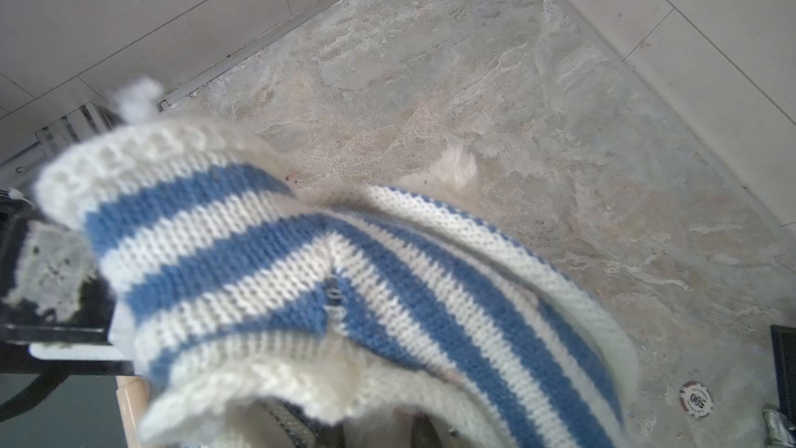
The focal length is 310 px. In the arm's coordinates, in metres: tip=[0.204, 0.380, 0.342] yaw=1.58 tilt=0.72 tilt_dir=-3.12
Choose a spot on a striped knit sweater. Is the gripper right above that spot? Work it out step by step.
Striped knit sweater: at (351, 302)
Where the gripper would land: (369, 361)
Gap right in the image ≈ -0.004 m
Gap up in the image ≈ 0.032 m
Image right, in the arm's axes = (cos(yaw), sin(yaw)) = (cos(1.58), sin(1.58)) = (-0.009, 1.000)
Image up, in the arm's axes = (-sin(yaw), cos(yaw)) = (-1.000, -0.009)
Move = gap right × image right + gap up × image up = -0.004 × (-0.009, 1.000) + 0.032 × (-1.000, -0.009) = (-0.032, -0.004) m
Goal = tip + move = (0.204, 0.380) + (-0.032, -0.004) = (0.172, 0.376) m
Distance to move = √((-0.032)² + (-0.004)²) = 0.032 m
Lined up (within 0.02 m)? 0.032 ≥ 0.02, so no
